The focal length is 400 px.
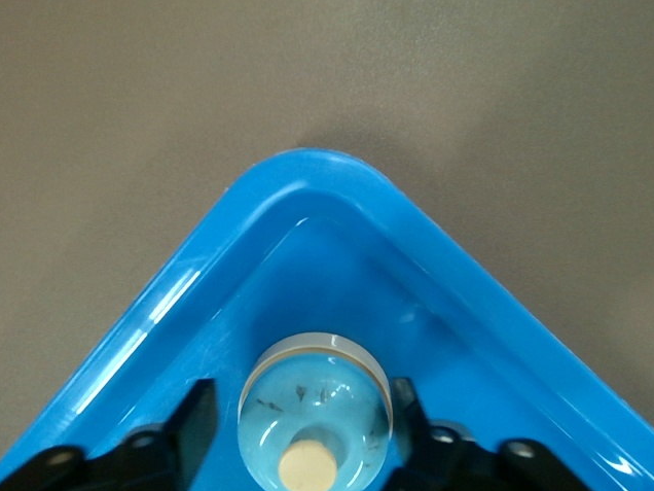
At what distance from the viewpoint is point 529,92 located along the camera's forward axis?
154 millimetres

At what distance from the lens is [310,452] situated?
0.130 m

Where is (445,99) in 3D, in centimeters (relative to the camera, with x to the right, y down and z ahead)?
(4.7, -5.8, 15.6)

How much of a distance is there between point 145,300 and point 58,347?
78mm

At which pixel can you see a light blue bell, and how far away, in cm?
(315, 406), 13.7 cm

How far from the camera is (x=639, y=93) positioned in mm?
152

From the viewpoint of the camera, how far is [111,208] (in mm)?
170

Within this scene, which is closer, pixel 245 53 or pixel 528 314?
pixel 528 314

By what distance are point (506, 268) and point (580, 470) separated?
0.096 m

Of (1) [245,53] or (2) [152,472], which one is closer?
(2) [152,472]

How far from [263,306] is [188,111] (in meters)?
0.086

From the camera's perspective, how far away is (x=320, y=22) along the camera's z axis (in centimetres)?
15.5

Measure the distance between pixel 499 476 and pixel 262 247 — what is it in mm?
106

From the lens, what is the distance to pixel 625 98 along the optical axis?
0.500 ft

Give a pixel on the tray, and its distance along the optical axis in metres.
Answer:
(307,169), 0.131 metres

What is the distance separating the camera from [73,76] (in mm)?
163

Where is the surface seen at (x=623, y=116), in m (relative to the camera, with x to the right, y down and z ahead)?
(0.116, -0.050, 0.153)

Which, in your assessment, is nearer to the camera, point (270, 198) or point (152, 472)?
point (152, 472)

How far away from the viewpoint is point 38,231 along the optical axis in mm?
173
